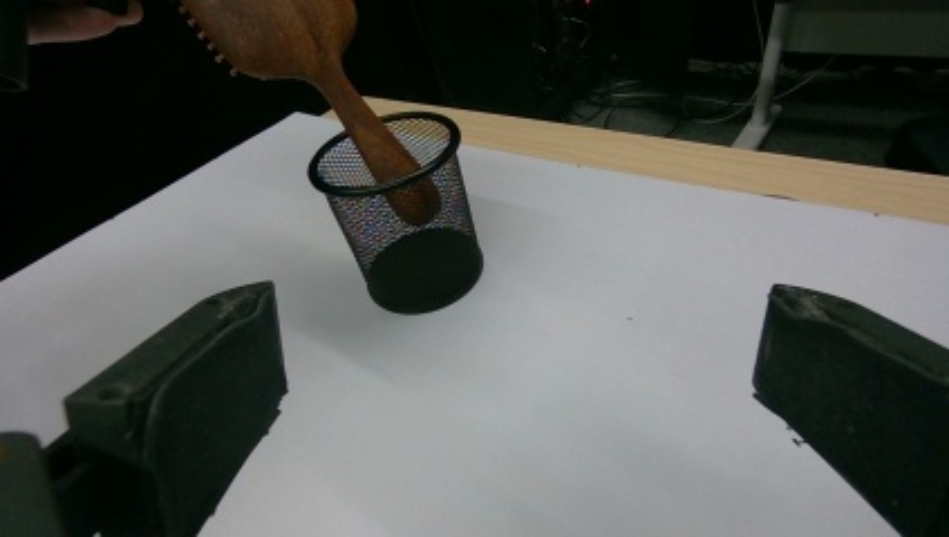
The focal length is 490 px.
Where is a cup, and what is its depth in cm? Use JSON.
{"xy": [419, 260], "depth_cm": 28.7}
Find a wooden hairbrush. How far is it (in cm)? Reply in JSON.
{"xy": [278, 39], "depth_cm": 25.3}
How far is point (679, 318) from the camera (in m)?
0.27
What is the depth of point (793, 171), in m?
0.38
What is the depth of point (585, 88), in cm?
189.4
